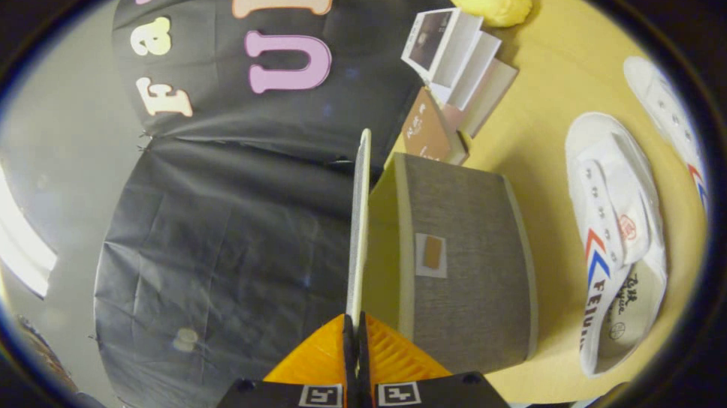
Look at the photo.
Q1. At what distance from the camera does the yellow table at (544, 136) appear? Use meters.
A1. 0.240

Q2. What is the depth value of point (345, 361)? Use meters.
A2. 0.082

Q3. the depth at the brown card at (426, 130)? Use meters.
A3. 0.508

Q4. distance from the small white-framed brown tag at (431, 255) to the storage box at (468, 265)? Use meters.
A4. 0.042

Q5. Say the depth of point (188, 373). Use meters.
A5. 0.543

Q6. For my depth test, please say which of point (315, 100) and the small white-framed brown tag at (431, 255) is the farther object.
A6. point (315, 100)

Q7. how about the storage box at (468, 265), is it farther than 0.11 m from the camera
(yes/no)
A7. yes

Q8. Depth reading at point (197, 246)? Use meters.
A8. 0.858

